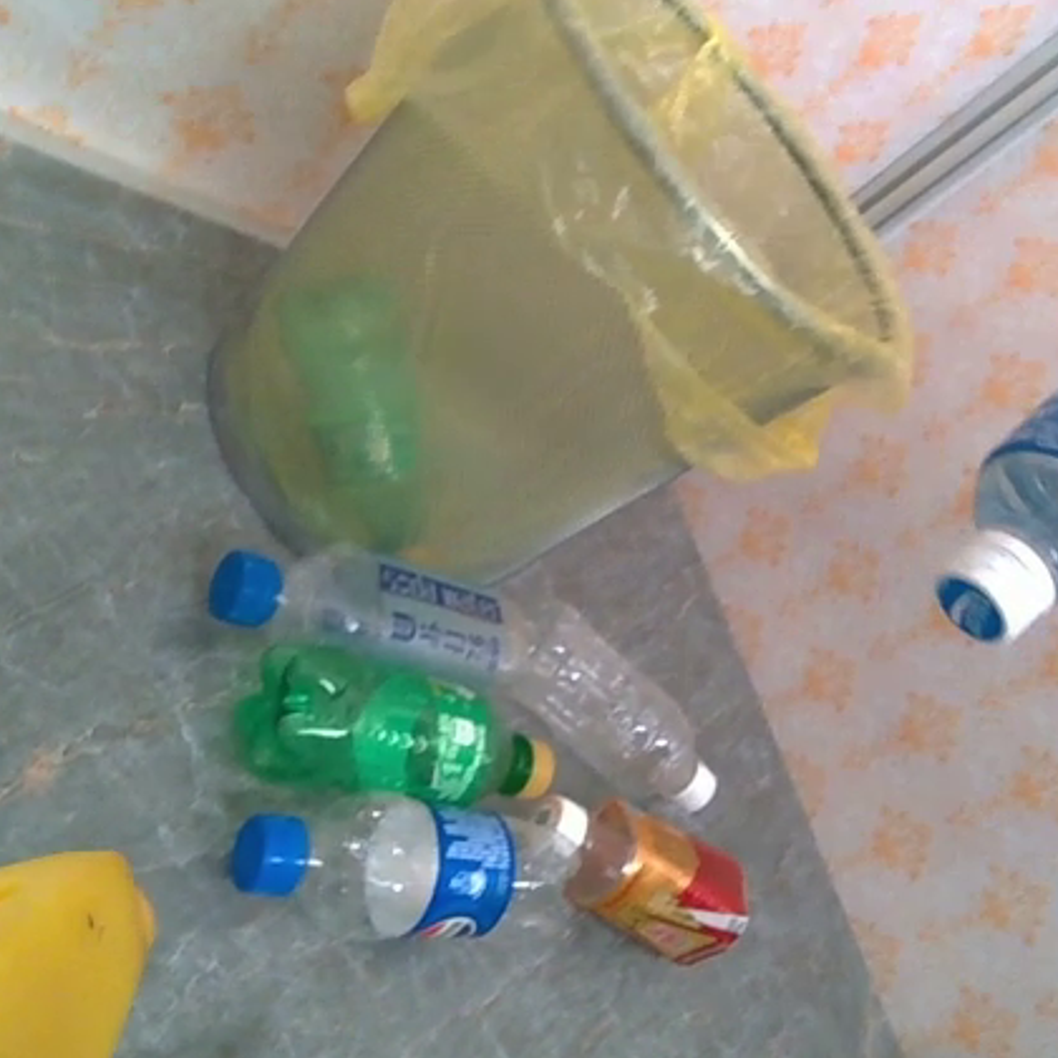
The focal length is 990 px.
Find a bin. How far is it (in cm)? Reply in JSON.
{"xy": [353, 404], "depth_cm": 46.1}
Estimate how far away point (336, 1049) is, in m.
0.395
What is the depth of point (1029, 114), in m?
0.782
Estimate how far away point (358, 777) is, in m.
0.423
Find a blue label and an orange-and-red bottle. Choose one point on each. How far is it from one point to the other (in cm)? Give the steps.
Blue label: at (472, 872), depth ≈ 41.7 cm
Orange-and-red bottle: at (656, 882), depth ≈ 51.0 cm
Offset across the image ≈ 9.0 cm
Depth offset = 51.0 − 41.7 = 9.3 cm
Straight-line distance = √(offset across the image² + depth offset²) = √(9.0² + 9.3²) = 12.9 cm
